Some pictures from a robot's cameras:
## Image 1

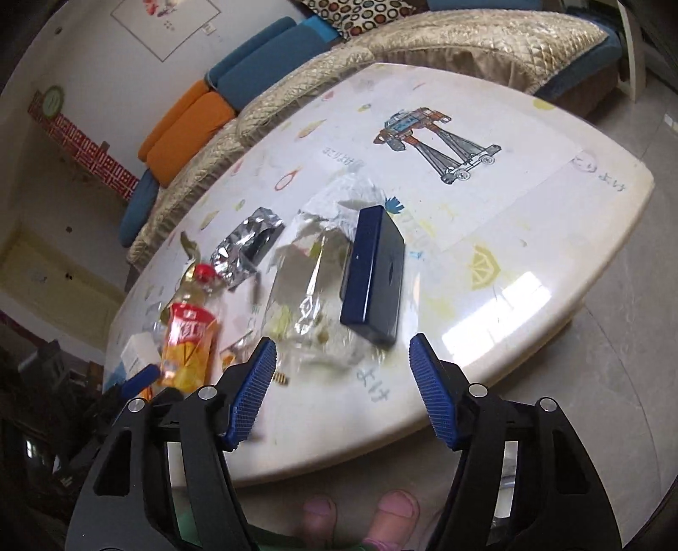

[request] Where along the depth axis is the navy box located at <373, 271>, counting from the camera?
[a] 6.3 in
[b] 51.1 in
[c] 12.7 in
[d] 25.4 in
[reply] [a]
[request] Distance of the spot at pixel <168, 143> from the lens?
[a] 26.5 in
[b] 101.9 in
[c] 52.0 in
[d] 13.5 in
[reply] [c]
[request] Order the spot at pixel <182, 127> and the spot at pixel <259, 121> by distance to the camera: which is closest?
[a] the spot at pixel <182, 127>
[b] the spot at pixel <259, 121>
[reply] [b]
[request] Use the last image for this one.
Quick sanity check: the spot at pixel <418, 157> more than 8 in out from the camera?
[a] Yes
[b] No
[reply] [a]
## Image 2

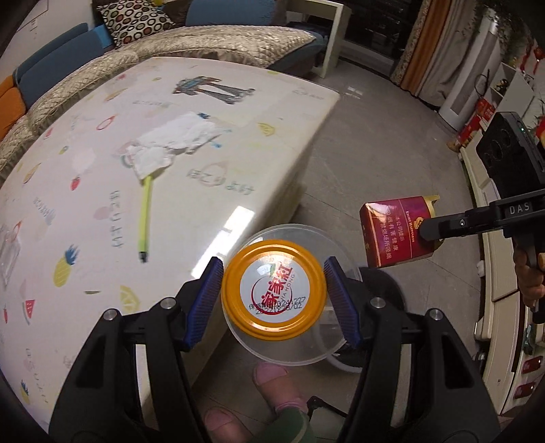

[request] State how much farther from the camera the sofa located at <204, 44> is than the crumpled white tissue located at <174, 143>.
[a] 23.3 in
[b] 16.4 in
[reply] [b]
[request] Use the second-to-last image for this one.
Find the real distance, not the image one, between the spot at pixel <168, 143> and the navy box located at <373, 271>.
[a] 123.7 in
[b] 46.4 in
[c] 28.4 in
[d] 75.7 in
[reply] [d]
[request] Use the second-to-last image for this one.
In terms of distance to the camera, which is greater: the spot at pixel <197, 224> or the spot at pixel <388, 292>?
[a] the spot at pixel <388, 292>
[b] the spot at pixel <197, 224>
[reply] [b]
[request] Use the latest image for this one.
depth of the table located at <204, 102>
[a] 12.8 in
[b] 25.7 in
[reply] [a]
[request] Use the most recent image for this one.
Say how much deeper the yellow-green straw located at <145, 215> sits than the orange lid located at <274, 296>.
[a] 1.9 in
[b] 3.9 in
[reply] [b]
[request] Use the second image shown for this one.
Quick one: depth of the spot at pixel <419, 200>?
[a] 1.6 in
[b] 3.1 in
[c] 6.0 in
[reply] [c]
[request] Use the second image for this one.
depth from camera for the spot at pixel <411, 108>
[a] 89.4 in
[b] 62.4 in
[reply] [b]
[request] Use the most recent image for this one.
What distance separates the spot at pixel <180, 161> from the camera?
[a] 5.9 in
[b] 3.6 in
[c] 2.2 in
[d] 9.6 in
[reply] [d]
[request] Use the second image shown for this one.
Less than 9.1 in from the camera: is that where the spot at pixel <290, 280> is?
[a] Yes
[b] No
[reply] [a]
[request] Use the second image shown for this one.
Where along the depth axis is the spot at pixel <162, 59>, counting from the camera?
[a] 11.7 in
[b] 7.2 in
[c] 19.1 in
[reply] [c]
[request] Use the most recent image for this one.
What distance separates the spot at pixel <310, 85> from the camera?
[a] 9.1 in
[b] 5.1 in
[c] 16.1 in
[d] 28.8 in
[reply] [c]
